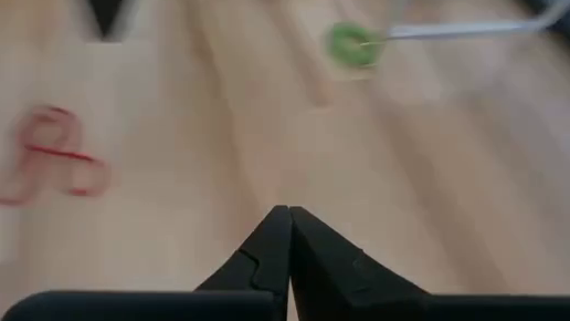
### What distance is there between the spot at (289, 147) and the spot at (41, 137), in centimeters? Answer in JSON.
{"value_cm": 16.7}

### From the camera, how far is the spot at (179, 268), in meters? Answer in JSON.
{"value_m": 0.197}

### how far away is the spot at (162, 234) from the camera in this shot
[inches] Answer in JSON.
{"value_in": 8.1}

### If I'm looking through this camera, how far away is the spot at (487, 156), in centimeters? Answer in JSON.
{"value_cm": 29.1}

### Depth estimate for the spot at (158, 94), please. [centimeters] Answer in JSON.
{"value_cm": 26.3}

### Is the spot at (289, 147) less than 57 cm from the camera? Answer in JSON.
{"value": true}

